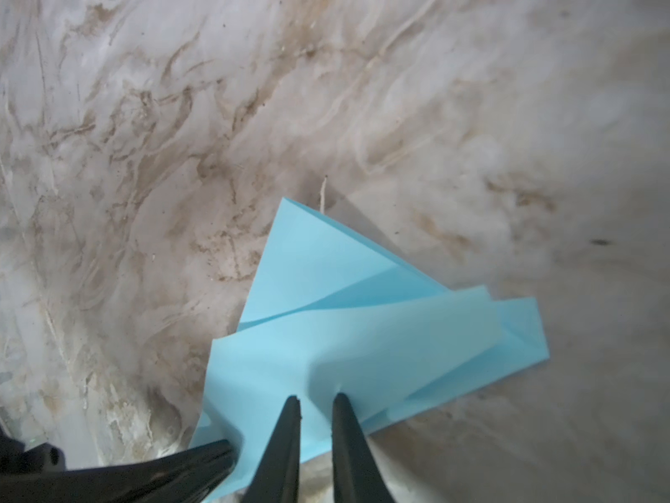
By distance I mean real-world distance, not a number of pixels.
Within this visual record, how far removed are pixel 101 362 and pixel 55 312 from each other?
0.271 feet

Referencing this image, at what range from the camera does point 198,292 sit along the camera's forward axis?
0.14 metres

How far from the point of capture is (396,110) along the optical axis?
87mm

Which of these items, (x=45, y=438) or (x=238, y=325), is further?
(x=45, y=438)

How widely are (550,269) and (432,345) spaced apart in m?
0.03

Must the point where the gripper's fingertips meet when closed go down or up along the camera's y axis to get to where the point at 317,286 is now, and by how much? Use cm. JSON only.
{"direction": "up", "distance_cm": 3.8}

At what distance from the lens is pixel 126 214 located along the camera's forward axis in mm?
162

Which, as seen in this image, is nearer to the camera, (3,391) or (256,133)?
(256,133)

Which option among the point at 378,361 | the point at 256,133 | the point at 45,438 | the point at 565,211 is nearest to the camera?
the point at 565,211

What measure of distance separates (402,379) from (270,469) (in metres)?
0.04

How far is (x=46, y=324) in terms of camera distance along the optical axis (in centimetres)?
23.4

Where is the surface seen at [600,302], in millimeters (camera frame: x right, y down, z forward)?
(61, 11, 69)

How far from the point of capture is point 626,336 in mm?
68

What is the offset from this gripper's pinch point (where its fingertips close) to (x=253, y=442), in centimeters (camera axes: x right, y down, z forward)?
(-2.9, 2.8, 2.8)

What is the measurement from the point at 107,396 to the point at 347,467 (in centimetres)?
20.7

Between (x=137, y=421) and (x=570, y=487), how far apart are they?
0.694 ft

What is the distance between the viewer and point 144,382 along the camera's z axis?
0.16m

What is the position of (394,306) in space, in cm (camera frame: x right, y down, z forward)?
(1.8, 1.6, 8.8)

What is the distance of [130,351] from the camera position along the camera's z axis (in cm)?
16.9

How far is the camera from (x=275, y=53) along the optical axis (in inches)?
4.15

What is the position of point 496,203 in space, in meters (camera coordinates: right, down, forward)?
(0.042, -0.012, 0.077)

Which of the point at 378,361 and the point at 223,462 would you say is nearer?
the point at 378,361

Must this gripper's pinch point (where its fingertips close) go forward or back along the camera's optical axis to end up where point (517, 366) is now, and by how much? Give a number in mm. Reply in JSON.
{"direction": "back", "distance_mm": 18}

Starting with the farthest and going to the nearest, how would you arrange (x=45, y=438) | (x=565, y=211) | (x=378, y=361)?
(x=45, y=438), (x=378, y=361), (x=565, y=211)

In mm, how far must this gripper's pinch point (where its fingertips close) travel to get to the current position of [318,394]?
9

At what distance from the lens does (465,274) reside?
81 millimetres
